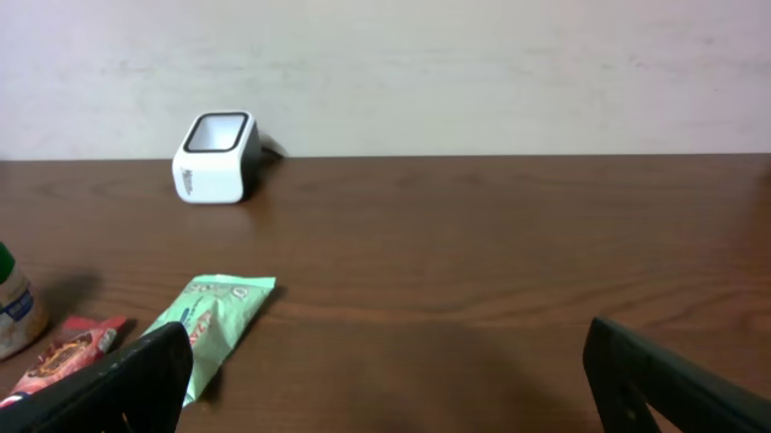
How wide must the gripper open to fit around the scanner? Measure in m.
Answer: 0.112 m
Do you think the scanner or the packet is closer to the camera?
Answer: The packet
